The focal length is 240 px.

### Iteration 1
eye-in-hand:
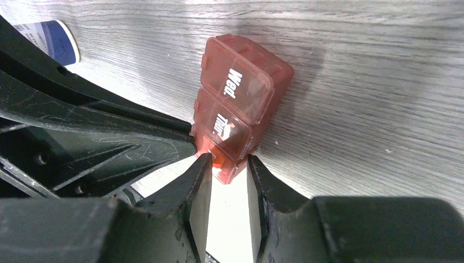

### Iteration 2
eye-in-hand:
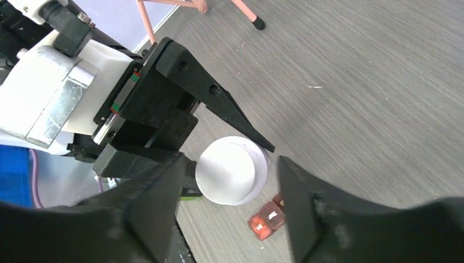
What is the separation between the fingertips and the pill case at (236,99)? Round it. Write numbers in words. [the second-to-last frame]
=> five centimetres
